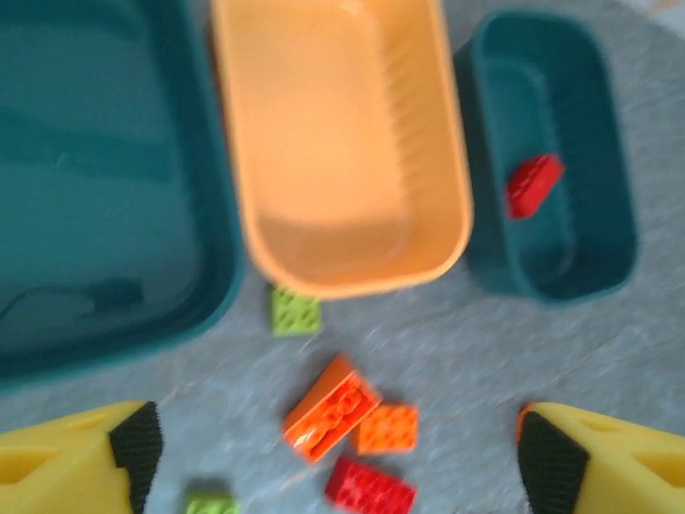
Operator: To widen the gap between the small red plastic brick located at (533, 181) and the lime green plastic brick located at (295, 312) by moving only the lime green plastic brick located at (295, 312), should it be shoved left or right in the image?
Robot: Left.
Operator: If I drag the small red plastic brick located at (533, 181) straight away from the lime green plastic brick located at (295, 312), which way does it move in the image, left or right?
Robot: Right.
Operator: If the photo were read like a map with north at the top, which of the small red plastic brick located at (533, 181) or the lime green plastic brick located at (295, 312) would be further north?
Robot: The small red plastic brick.
